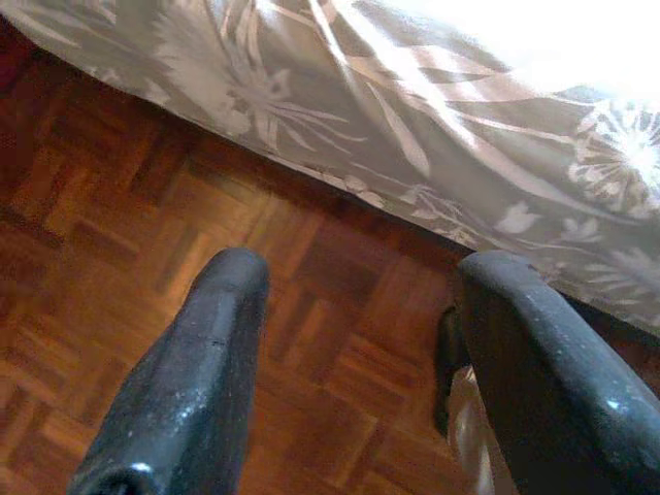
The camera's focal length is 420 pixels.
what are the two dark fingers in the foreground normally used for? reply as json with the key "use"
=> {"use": "gripping and picking up objects"}
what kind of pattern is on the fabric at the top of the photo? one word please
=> floral
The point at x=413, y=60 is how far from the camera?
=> Looks like 24.5 centimeters.
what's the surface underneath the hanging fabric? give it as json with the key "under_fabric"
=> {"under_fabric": "wooden parquet floor"}
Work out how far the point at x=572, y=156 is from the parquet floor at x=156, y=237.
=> They're about 63.5 centimeters apart.
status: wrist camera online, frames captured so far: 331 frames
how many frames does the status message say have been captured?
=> the status message says 331 frames have been captured.
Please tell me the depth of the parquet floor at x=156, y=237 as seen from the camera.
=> About 70.1 centimeters from the camera.
